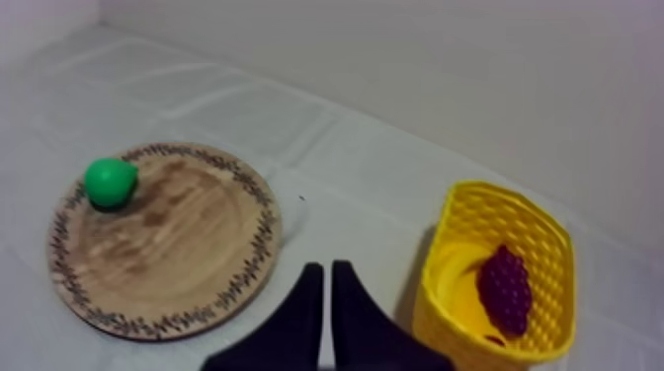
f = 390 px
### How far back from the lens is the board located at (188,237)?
0.437 meters.

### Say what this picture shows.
A gripper is held over a pale surface with a round wooden board holding a green object on the left and a yellow basket with a purple bunch of grapes inside on the right.

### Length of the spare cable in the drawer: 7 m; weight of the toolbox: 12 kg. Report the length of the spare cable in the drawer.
The spare cable in the drawer is 7 m long.

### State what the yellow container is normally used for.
Holding or storing small items

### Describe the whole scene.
A round wooden board with a dark leafy border sits on a pale, creased covering, with a rounded green object near its left edge. To the right is a yellow basket with a woven-looking texture, holding what looks like a bunch of purple grapes. The dark fingers of a gripper reach in from the bottom of the view, and a plain light wall is behind.

